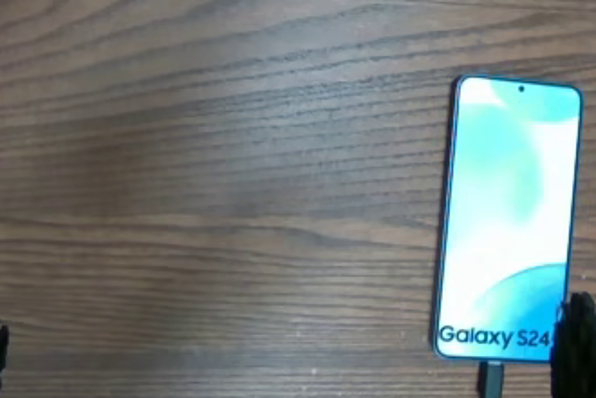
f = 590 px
How much jaw opening does the phone require (cm)? Leave out the unit.
Answer: 7.4
The phone — real length (cm)? Leave out the unit.
Answer: 15.8
What's the depth of the phone in this frame (cm)? Leave out the unit.
Answer: 33.0
